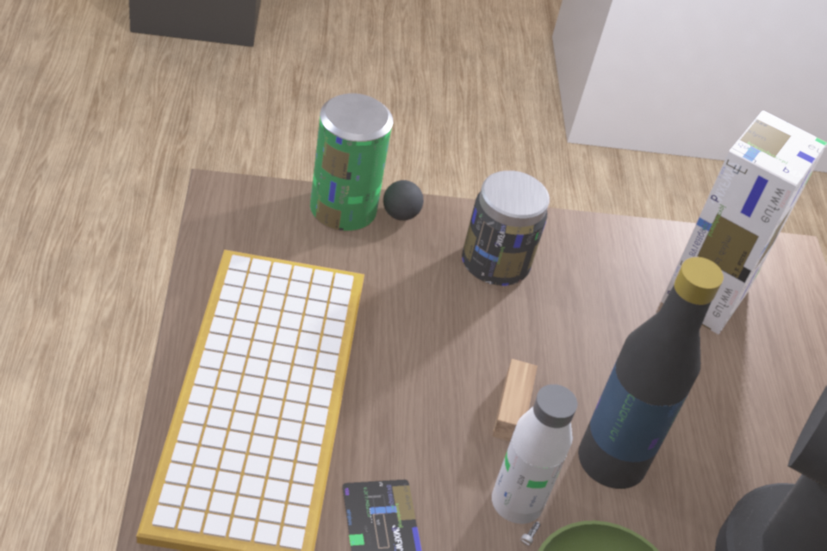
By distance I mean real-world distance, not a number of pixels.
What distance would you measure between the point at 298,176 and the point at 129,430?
2.024ft

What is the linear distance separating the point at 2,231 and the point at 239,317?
40.92 inches

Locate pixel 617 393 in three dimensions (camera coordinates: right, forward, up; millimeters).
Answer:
(157, 883, -91)

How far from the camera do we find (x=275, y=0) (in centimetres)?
244.4

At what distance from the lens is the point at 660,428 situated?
2.919ft

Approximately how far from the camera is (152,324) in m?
1.797

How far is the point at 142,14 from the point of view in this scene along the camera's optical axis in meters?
2.259

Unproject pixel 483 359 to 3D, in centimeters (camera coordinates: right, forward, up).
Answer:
(6.2, 102.3, -7.5)

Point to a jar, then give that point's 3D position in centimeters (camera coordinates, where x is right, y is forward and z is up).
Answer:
(506,228), at (8.3, 103.0, 4.2)

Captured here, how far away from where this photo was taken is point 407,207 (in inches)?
43.39

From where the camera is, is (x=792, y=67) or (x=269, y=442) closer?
(x=269, y=442)

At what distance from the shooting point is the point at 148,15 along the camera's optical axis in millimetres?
2260

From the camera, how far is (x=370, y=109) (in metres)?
1.045

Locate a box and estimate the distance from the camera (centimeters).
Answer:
[749, 207], 98.6 centimeters

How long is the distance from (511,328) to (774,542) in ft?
0.988

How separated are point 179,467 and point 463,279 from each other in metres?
0.338

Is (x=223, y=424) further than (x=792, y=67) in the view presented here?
No

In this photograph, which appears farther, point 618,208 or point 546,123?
point 546,123

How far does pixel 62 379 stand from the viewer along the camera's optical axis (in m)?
1.702
